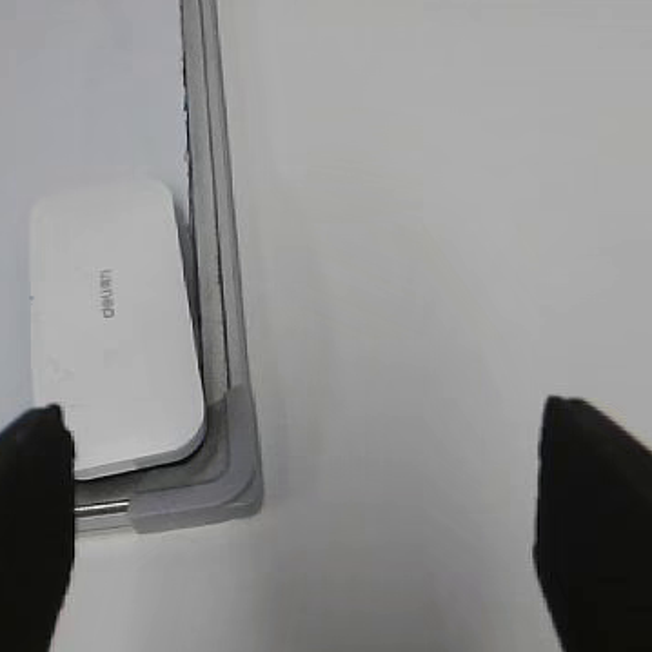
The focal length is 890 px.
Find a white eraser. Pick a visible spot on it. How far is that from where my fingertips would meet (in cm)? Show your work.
Where the fingertips would meet: at (302, 464), depth ≈ 12.1 cm
White eraser: at (115, 355), depth ≈ 31.0 cm
Forward = object depth - fingertip depth = 31.0 - 12.1 = 18.9 cm
Right of the fingertips ≈ -6.7 cm
Down from the fingertips ≈ 0.2 cm
Total distance = sqrt(forward^2 + right^2 + down^2) = sqrt(18.9^2 + (-6.7)^2 + 0.2^2) = 20.1 cm
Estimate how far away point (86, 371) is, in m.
0.306
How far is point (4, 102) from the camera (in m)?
0.428
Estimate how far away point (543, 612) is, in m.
0.275
